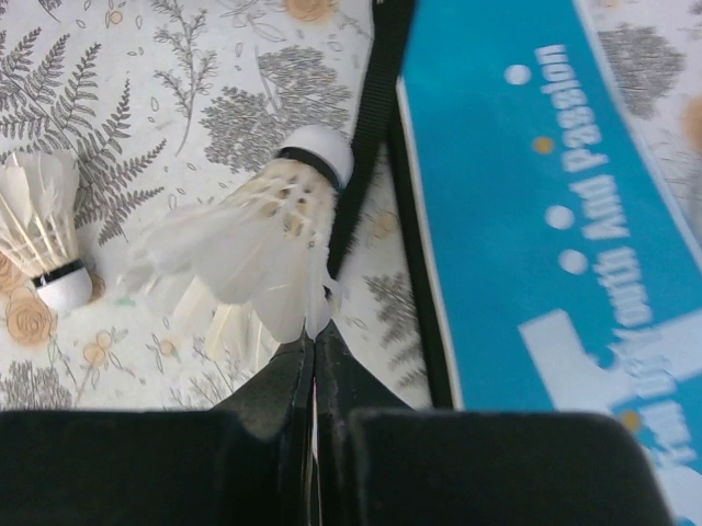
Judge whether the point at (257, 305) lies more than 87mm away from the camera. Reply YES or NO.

YES

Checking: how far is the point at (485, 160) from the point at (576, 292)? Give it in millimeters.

I get 83mm.

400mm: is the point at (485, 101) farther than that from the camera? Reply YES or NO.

NO

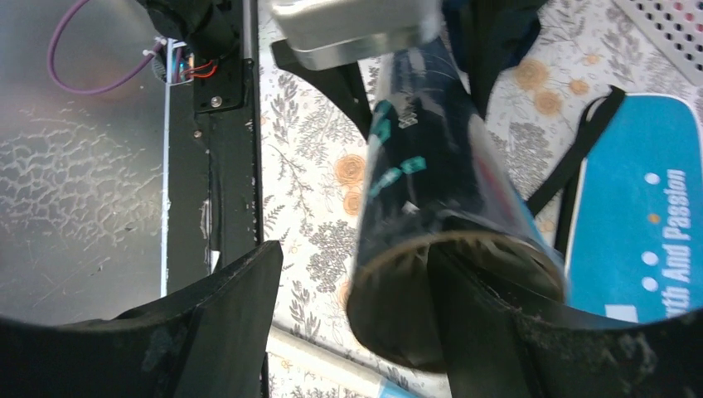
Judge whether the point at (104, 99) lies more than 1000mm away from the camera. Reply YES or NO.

NO

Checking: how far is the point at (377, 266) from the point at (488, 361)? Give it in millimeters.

I get 38mm.

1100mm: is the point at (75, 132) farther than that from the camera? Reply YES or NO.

NO

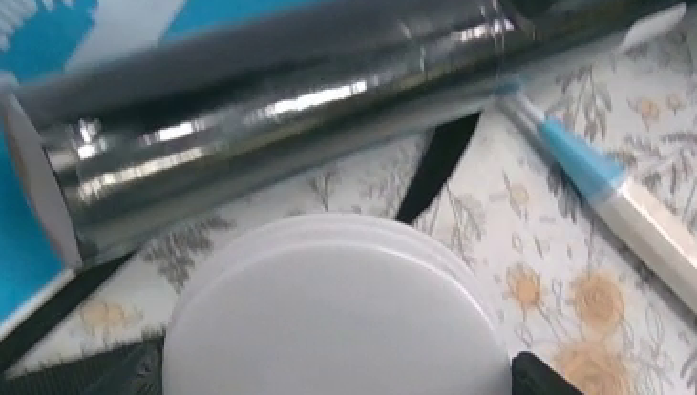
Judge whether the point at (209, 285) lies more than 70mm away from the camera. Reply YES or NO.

YES

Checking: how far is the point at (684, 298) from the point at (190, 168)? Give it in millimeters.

I get 254mm.

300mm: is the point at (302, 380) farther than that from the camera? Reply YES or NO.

NO

